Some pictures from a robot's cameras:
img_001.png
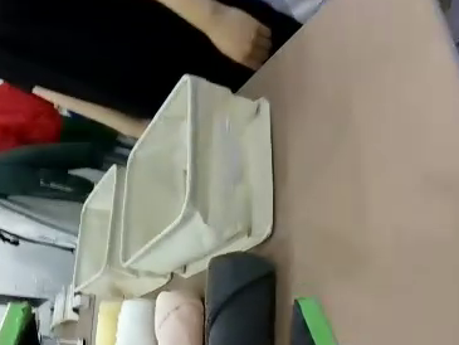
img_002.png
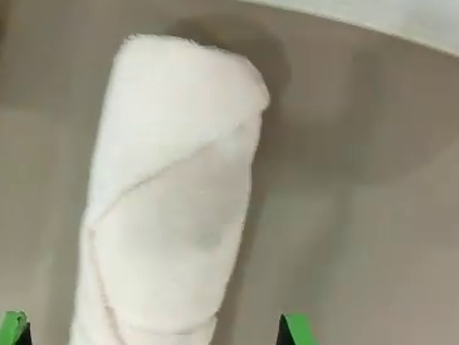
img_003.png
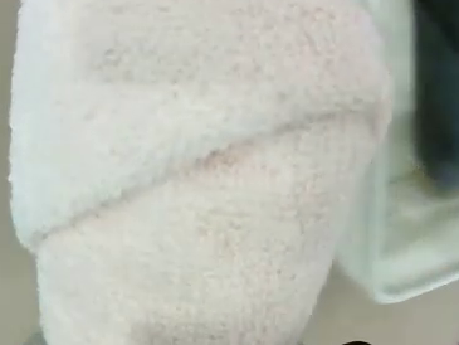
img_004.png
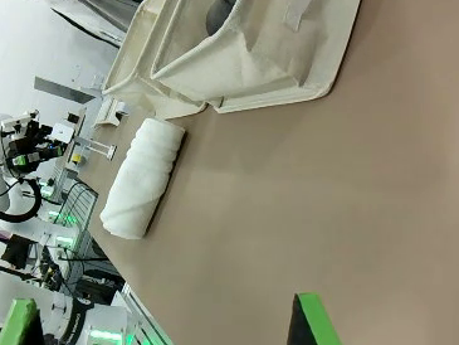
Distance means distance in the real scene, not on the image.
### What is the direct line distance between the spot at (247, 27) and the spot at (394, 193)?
Close to 0.20 m.

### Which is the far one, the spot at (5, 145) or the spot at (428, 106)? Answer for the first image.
The spot at (5, 145) is further away.

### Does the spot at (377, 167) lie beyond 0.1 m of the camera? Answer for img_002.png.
Yes

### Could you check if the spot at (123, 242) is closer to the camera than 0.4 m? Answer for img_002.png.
Yes

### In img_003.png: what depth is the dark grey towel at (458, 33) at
About 0.29 m from the camera.

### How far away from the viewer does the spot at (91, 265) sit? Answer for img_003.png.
Depth: 0.08 m.

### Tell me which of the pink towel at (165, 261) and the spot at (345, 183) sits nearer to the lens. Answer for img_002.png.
the pink towel at (165, 261)

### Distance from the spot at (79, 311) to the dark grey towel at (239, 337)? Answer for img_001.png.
Close to 2.03 m.

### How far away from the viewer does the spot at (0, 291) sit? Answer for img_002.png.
Maybe 0.28 m.

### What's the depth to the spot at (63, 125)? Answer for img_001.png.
The spot at (63, 125) sits about 2.36 m away.

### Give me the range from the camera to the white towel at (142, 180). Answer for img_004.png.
Estimated at 0.74 m.

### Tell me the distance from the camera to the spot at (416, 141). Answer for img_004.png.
0.33 m, roughly.

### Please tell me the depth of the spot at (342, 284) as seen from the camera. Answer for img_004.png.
That's 0.34 m.

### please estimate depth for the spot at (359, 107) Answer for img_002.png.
The camera is 0.24 m from the spot at (359, 107).

